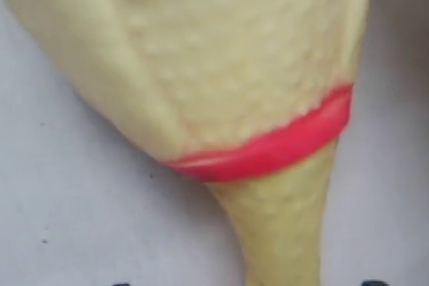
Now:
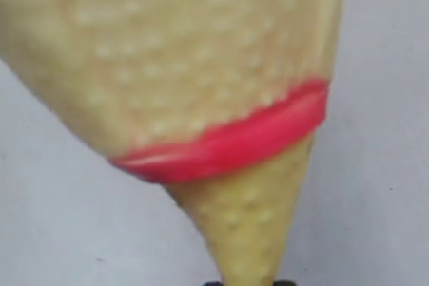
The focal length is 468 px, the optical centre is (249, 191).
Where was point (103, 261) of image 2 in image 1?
out of view
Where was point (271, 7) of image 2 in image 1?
moved
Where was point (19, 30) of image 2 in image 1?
moved
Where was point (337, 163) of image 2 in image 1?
out of view
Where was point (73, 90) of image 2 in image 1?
moved
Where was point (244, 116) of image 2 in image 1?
moved
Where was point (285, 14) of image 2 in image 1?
moved
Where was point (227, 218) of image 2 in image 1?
moved
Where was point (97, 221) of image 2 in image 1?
out of view
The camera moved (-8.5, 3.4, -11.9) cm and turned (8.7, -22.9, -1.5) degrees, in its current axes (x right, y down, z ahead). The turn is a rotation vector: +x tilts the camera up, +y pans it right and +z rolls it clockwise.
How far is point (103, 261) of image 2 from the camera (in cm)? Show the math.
In image 1: out of view, so can't triangulate
Estimated depth ≈ 27.5 cm
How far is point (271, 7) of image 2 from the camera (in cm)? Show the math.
In image 1: it moved, so can't triangulate
Estimated depth ≈ 7.0 cm
